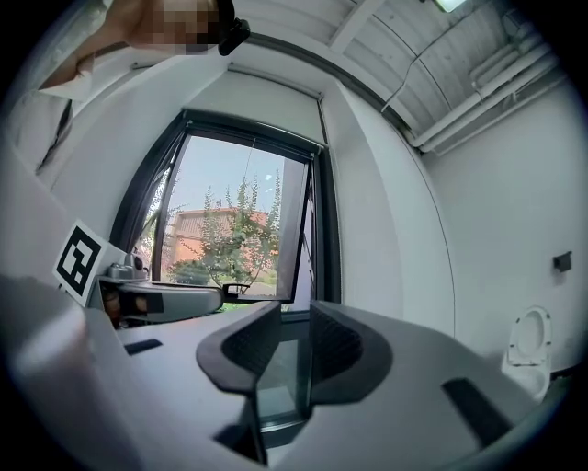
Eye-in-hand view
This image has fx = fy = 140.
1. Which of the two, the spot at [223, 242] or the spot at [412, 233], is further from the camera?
spot at [223, 242]
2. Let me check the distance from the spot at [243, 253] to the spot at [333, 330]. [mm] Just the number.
594
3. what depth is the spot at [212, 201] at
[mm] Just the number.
561
